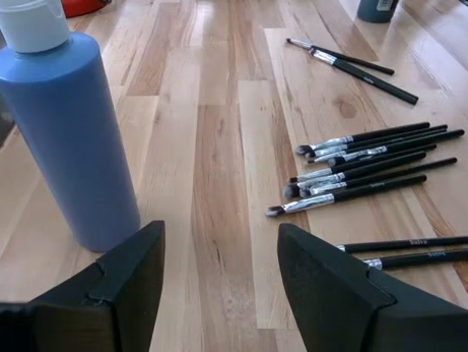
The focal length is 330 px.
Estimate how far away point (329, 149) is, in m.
0.291
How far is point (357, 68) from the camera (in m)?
0.393
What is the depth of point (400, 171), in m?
0.272
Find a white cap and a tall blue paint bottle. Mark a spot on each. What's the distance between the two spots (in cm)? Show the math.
White cap: at (31, 19), depth ≈ 13.0 cm
Tall blue paint bottle: at (47, 71), depth ≈ 13.8 cm
Offset across the image ≈ 1.8 cm
Depth offset = 13.8 - 13.0 = 0.8 cm
Distance = sqrt(offset across the image^2 + depth offset^2) = sqrt(1.8^2 + 0.8^2) = 2.0 cm
